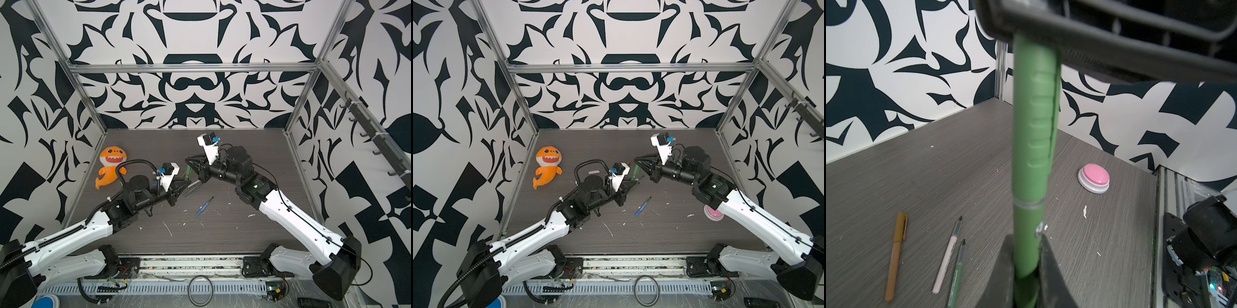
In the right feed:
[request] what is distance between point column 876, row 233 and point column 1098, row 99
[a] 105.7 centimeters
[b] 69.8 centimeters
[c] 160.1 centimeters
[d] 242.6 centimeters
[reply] [b] 69.8 centimeters
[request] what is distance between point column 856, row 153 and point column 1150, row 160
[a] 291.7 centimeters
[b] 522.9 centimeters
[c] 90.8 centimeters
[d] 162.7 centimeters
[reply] [c] 90.8 centimeters
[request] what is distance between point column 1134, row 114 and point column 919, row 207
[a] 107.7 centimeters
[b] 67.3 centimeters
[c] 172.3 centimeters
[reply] [b] 67.3 centimeters
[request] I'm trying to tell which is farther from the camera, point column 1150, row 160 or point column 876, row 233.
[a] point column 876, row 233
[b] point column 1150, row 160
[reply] [b] point column 1150, row 160
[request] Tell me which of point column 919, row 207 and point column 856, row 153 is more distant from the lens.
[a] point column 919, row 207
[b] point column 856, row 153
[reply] [b] point column 856, row 153
